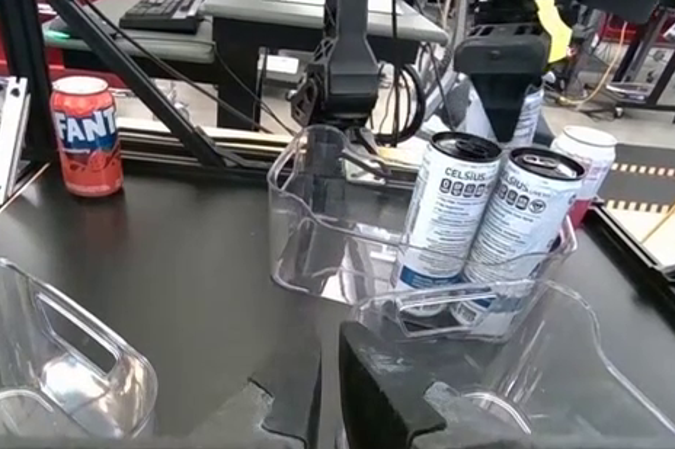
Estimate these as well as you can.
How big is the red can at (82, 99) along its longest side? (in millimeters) 129 mm end to end.
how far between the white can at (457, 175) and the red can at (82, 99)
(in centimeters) About 38.2 cm apart.
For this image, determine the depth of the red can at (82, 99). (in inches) I'd say 19.1 in.
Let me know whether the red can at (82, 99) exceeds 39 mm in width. yes
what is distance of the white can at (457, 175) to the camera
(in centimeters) The white can at (457, 175) sits about 31.7 cm away.
